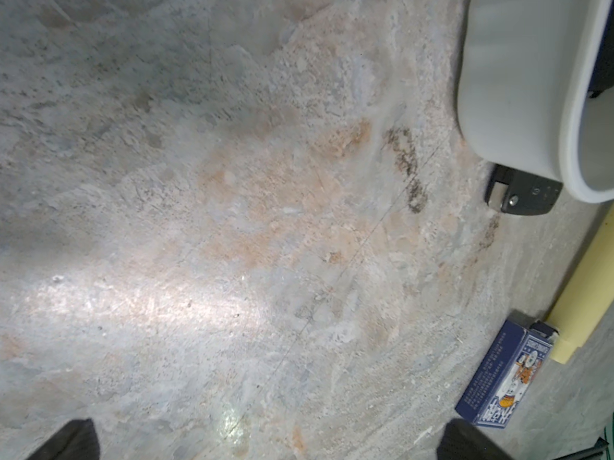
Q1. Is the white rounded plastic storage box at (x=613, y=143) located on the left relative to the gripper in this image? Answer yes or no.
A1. No

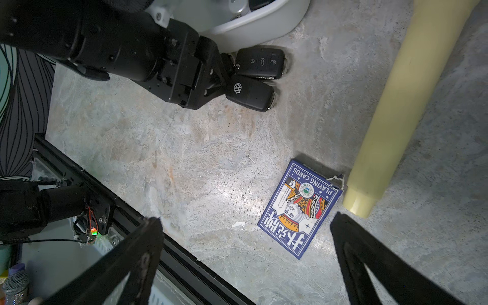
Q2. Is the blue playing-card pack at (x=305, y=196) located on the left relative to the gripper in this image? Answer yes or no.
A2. No

